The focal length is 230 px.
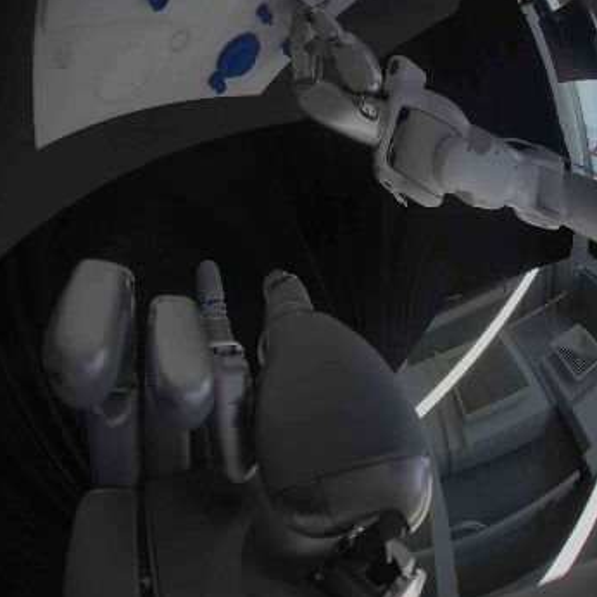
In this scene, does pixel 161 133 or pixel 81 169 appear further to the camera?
pixel 161 133

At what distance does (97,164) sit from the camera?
0.712 feet

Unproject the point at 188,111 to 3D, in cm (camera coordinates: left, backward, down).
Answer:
(15.9, -29.0, -23.6)

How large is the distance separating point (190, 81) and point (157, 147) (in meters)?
0.127

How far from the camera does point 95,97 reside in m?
0.134

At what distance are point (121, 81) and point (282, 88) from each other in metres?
0.367

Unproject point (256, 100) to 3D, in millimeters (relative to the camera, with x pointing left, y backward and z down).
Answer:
(76, -412, -329)

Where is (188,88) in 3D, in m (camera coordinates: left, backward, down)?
(0.135, -0.239, -0.227)

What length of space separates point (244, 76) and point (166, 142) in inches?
6.10

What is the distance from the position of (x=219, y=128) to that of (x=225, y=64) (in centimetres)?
20.2

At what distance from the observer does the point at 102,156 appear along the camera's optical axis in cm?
21.3

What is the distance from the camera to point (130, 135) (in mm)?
231

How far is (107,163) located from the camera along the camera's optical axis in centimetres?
23.2

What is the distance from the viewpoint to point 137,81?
16.3 centimetres

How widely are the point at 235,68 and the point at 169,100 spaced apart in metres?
0.092

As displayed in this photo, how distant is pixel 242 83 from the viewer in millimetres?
318

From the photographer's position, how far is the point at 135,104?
0.615ft

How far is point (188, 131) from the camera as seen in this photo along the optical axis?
342 mm

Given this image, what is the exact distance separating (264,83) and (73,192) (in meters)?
0.354
